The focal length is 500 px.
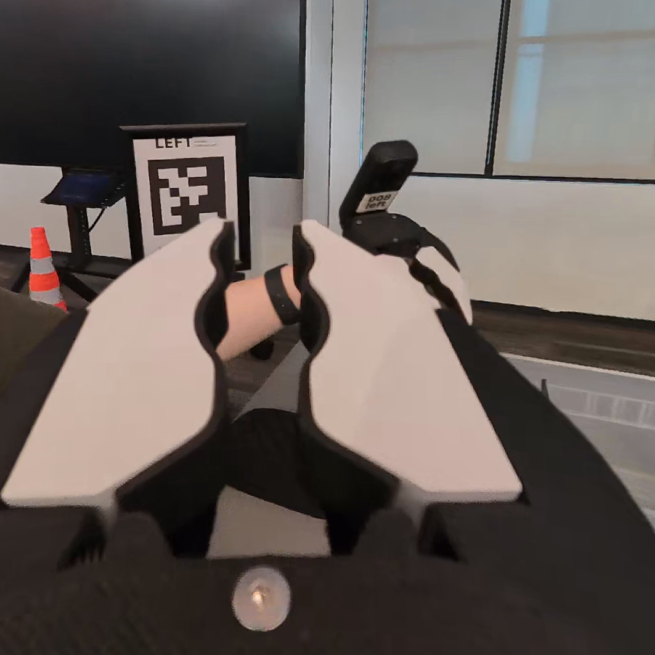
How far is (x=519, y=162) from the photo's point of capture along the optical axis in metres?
2.724

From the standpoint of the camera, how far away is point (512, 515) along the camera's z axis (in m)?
0.069

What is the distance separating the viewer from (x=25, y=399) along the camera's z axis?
0.074 m

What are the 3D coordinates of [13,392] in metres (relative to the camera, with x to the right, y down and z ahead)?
(-0.050, 0.010, 0.075)

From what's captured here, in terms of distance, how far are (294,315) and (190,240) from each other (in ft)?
1.335

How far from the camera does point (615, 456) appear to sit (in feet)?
1.931

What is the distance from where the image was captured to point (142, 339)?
8.6 cm

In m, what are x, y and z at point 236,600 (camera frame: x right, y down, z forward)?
(-0.010, 0.027, 0.055)

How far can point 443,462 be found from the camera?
0.074 m

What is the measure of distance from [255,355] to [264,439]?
70.11 inches

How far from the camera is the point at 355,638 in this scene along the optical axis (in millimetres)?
53

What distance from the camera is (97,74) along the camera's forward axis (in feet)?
5.076

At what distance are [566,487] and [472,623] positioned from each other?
2.5 centimetres

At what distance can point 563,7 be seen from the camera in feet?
7.892

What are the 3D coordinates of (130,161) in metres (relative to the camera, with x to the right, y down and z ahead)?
(-0.375, -0.316, 0.863)
